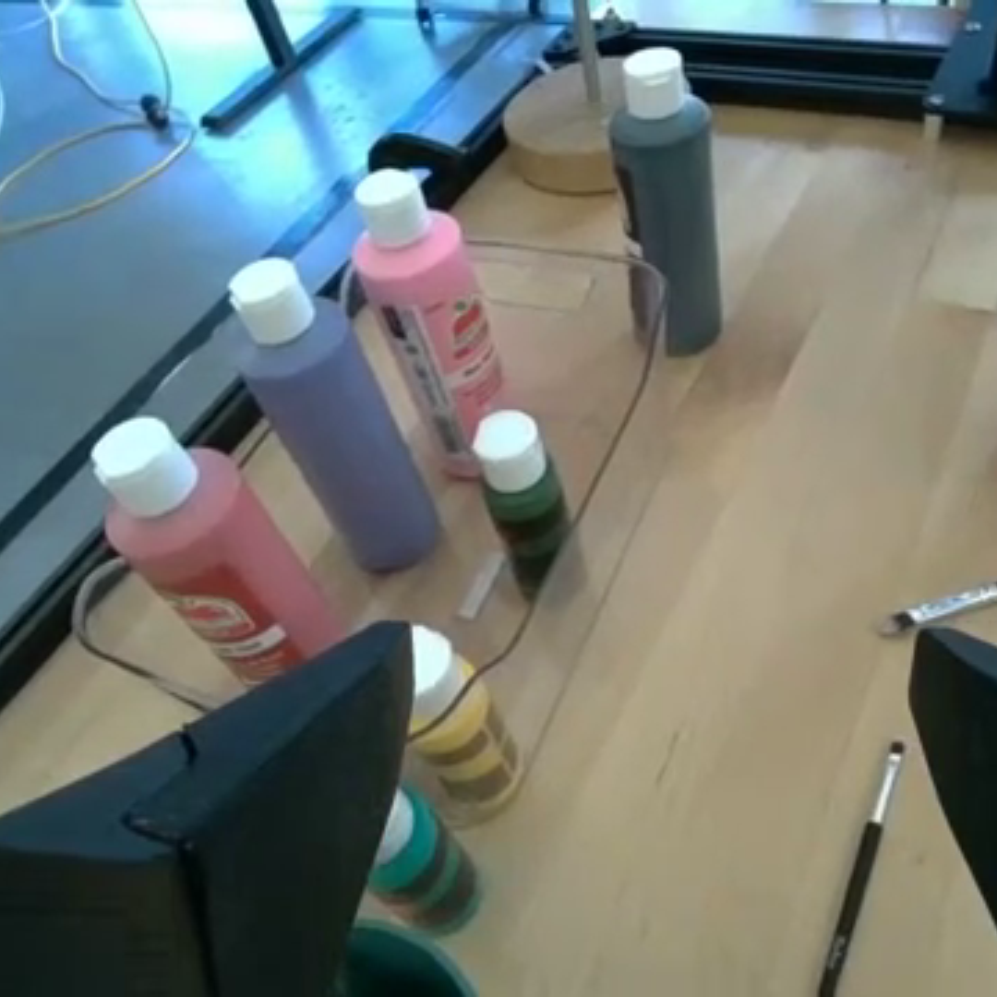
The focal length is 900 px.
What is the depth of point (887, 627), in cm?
39.3
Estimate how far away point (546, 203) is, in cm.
64.6
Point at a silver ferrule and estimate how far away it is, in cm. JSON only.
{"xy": [965, 605], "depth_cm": 38.9}
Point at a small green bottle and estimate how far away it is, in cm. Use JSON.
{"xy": [522, 486], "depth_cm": 36.6}
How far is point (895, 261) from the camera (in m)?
0.544
